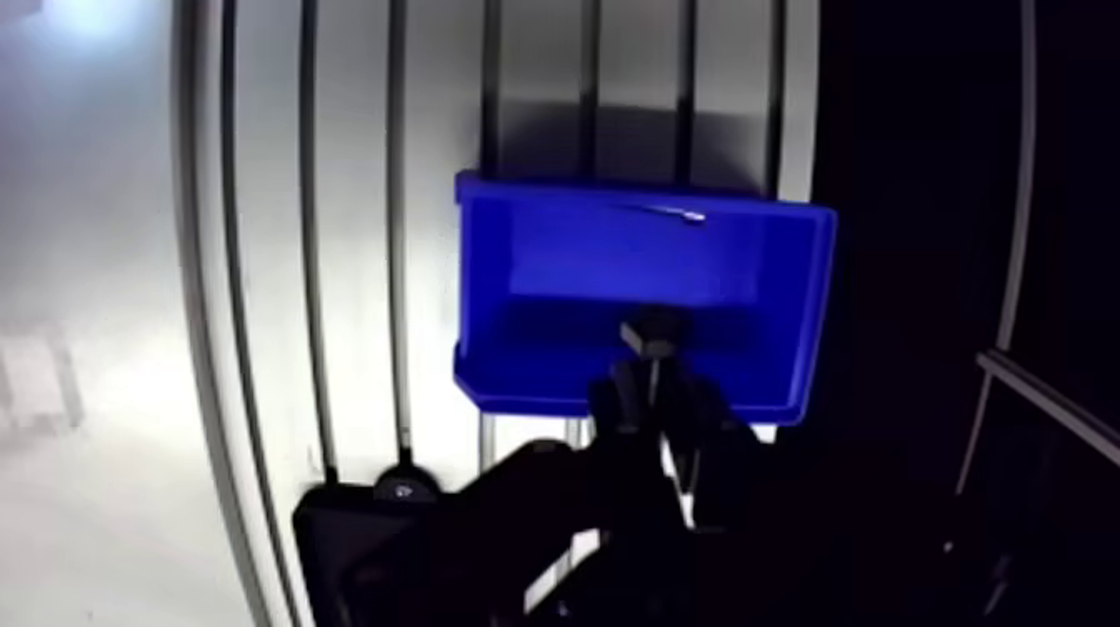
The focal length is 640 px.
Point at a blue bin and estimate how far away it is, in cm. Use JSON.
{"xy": [580, 254], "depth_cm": 33.5}
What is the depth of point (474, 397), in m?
0.29
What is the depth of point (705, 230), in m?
0.33
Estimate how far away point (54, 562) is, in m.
0.41
